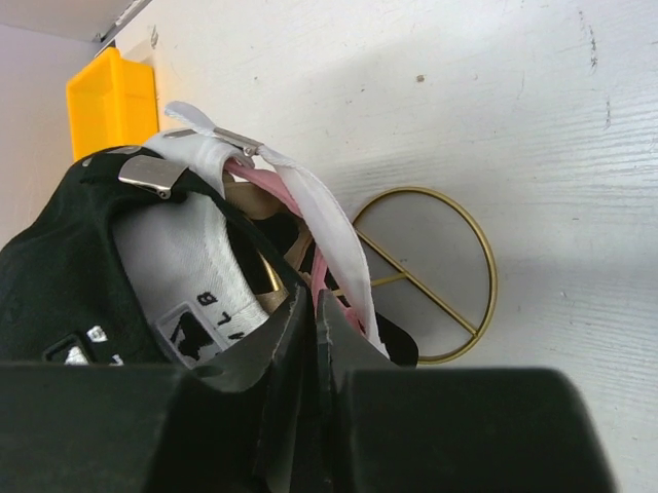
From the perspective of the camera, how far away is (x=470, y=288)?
0.968ft

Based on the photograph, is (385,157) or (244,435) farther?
(385,157)

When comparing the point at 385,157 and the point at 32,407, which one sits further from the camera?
the point at 385,157

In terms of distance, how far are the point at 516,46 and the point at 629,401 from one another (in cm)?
22.6

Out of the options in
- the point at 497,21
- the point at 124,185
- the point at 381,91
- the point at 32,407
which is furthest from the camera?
the point at 381,91

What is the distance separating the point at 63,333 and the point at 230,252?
0.200 ft

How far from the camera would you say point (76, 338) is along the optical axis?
0.130 m

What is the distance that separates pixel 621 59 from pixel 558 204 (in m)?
0.083

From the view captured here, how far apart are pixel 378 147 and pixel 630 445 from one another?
26.4 cm

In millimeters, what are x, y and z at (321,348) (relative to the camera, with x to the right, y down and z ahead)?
(-2, 21, 90)

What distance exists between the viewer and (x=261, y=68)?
42.8 cm

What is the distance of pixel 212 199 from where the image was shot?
151 mm

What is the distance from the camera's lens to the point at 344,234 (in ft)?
0.556

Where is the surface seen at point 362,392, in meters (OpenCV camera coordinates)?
(0.003, 0.012, 0.033)

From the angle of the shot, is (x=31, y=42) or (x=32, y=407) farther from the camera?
(x=31, y=42)

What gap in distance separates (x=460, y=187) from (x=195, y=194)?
0.201 metres

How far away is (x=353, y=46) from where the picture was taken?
1.116 ft

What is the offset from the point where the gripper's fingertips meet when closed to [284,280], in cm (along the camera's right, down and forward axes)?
(-1.1, -0.6, 0.7)

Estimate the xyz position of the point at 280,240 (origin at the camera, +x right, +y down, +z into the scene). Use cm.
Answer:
(-2.2, -0.5, 18.1)

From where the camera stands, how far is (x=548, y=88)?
0.243 metres

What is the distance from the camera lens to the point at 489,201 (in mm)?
277

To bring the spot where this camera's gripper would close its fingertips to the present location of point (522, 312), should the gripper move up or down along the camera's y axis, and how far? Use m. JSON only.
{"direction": "down", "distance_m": 0.024}

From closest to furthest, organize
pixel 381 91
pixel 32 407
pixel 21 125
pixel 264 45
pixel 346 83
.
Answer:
1. pixel 32 407
2. pixel 381 91
3. pixel 346 83
4. pixel 264 45
5. pixel 21 125

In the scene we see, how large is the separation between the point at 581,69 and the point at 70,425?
11.21 inches

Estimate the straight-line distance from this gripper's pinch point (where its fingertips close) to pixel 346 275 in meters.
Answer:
0.025

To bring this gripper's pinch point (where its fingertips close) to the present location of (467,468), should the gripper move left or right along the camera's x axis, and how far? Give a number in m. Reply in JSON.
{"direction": "right", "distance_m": 0.017}

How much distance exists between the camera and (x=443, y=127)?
0.293 m
